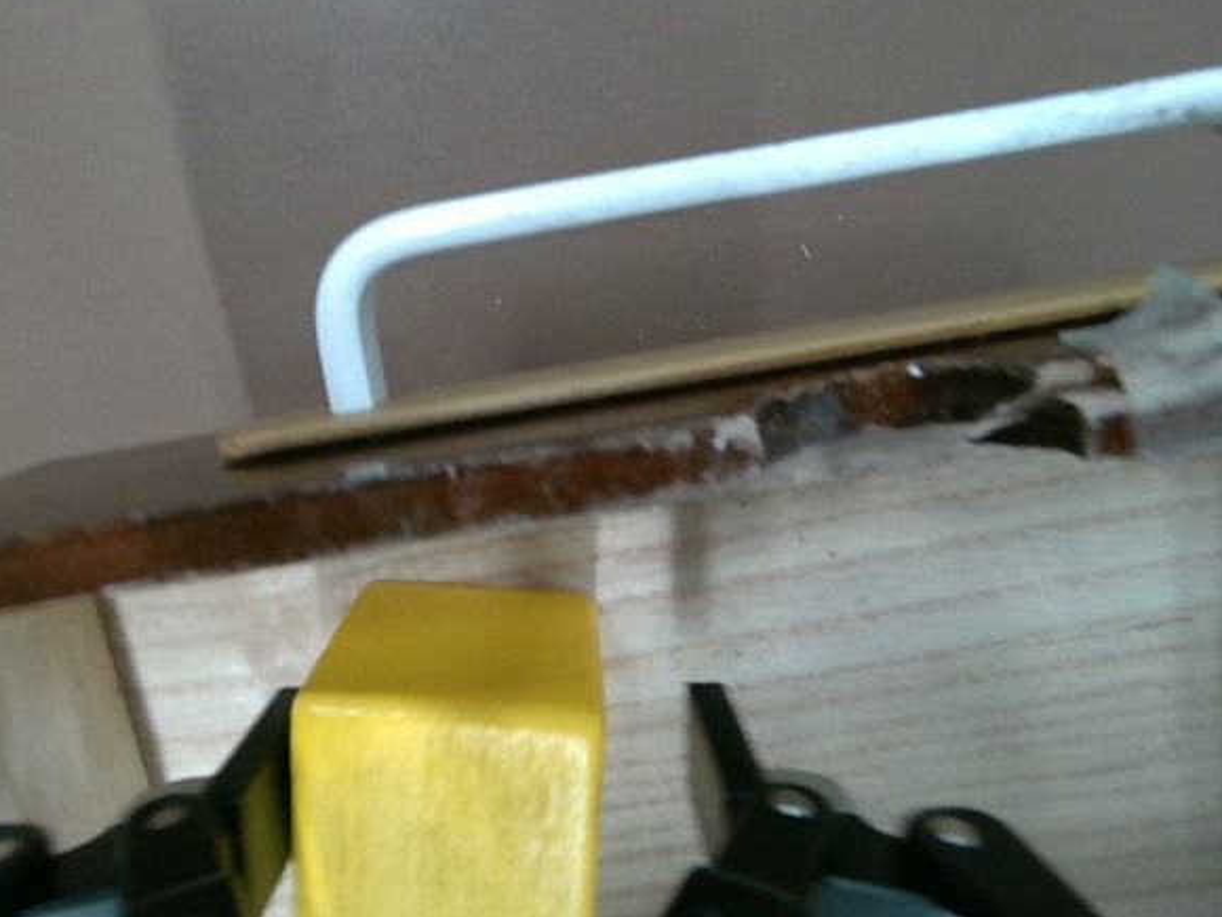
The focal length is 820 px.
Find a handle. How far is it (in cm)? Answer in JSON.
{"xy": [1191, 98], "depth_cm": 11.5}
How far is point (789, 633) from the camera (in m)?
0.180
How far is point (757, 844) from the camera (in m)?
0.101
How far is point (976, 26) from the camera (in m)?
0.247
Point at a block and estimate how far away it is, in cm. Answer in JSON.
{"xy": [447, 730], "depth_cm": 12.8}
